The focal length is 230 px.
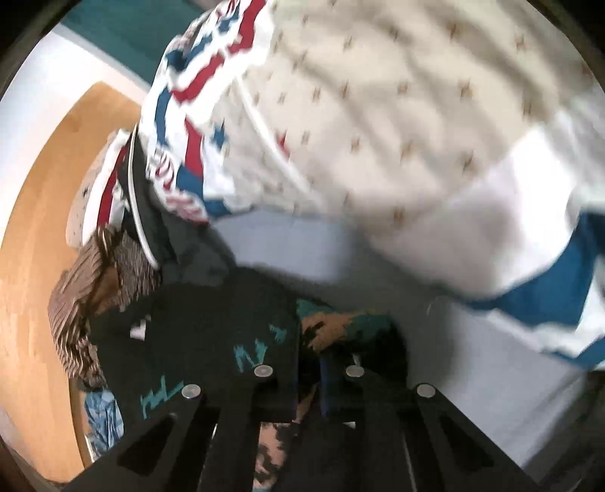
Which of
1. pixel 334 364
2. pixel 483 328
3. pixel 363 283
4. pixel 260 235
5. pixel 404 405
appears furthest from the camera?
pixel 260 235

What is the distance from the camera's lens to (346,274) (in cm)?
19.8

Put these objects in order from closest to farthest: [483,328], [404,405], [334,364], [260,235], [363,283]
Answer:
[404,405] < [334,364] < [483,328] < [363,283] < [260,235]

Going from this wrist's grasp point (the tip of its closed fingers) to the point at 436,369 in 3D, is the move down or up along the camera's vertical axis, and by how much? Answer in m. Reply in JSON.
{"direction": "down", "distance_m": 0.045}

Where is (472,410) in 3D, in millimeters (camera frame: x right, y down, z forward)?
(128, 112, 110)

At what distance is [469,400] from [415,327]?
3.04 inches

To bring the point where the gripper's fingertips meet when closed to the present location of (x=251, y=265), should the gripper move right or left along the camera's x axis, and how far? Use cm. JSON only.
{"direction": "left", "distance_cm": 5.6}

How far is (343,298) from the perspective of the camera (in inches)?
7.67

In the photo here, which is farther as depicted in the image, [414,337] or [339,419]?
[414,337]

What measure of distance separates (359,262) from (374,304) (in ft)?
0.13

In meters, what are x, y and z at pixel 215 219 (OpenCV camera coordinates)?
(-0.110, -0.052, 0.283)

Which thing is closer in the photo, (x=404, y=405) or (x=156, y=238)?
(x=404, y=405)

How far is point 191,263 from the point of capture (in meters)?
0.27

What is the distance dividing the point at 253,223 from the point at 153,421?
242 mm

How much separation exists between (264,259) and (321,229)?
0.229 feet

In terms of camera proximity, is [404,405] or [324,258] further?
[324,258]

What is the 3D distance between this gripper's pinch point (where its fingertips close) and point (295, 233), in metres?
0.12

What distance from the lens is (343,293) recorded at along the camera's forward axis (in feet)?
0.64

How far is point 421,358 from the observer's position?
0.480 ft

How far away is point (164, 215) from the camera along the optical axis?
0.28 m

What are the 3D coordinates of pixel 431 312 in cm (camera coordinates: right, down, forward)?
(9.9, 3.9, 15.3)

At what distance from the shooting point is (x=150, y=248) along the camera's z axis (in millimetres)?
262

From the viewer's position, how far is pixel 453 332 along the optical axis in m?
0.14

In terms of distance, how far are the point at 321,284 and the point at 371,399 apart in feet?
0.49

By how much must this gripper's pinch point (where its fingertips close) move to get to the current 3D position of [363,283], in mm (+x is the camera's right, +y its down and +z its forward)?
(51, -17, 59)

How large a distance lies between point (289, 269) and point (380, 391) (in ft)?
0.57

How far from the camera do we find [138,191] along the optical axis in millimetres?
255
